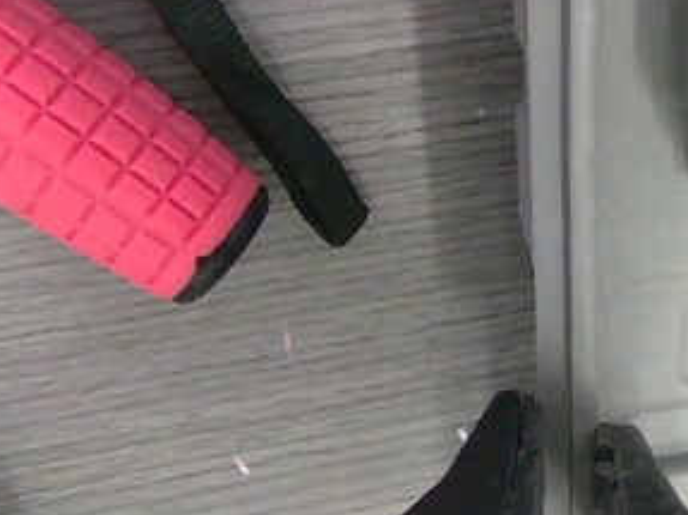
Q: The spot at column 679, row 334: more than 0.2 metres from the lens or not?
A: No
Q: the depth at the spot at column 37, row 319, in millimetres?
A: Around 158 millimetres
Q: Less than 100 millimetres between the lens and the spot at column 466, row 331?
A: No
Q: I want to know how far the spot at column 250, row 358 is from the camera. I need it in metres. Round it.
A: Around 0.16 metres
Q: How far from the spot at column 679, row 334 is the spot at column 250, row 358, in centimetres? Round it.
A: Around 6 centimetres
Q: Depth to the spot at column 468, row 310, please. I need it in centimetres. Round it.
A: Around 16 centimetres
